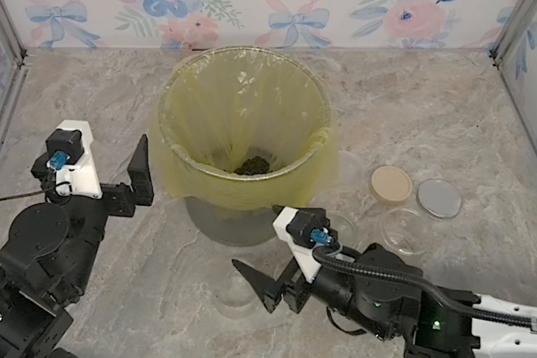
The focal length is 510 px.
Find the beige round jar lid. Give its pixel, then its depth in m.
(389, 183), 0.992 m
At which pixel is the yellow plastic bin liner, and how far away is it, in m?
(263, 116), 0.896 m
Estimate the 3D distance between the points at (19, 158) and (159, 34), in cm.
43.2
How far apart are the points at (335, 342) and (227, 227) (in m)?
0.268
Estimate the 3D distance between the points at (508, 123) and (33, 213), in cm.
100.7
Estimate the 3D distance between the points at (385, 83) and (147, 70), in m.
0.560
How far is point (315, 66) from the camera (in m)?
1.211
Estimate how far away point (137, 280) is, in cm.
88.8
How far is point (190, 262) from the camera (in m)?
0.909
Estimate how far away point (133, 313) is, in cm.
85.3
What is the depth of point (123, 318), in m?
0.850
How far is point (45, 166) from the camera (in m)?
0.612
